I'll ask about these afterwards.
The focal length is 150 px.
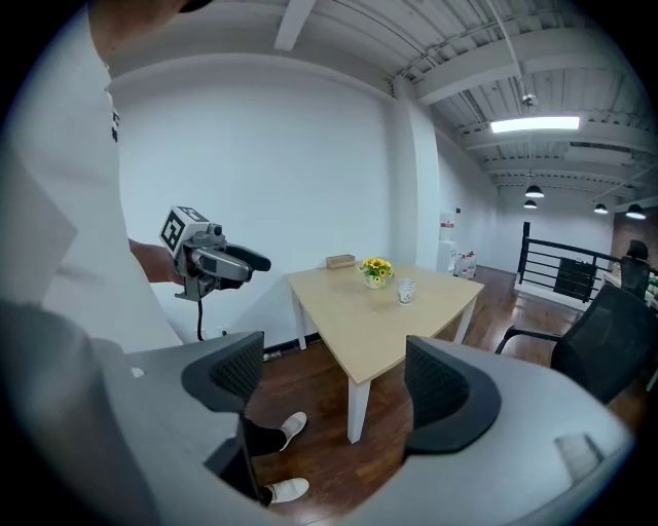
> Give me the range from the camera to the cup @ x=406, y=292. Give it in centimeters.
65.3cm
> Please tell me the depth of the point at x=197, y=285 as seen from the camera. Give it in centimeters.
21.1cm
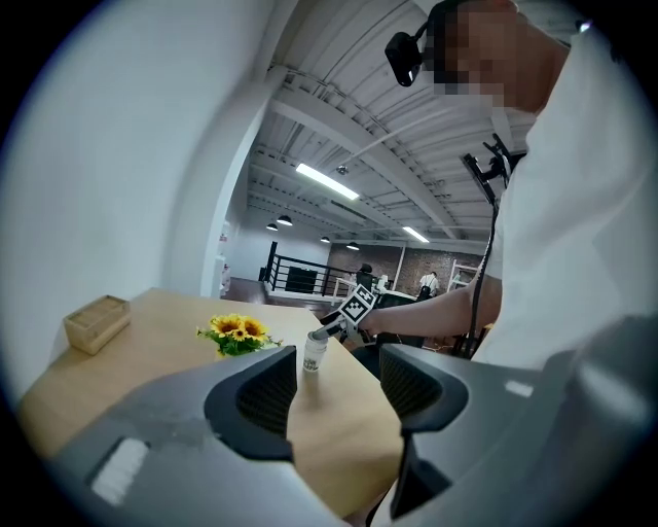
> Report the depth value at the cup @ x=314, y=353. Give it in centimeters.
45.4cm
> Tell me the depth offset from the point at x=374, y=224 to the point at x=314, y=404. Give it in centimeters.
-463.9cm
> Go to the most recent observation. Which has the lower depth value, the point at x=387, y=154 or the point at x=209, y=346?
The point at x=209, y=346
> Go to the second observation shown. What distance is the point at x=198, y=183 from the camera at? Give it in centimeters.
85.8cm
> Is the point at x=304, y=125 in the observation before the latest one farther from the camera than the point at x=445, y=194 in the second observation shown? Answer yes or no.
No
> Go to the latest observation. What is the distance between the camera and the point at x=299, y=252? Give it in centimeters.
514.0cm
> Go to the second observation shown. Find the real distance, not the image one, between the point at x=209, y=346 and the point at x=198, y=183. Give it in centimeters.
112.7cm
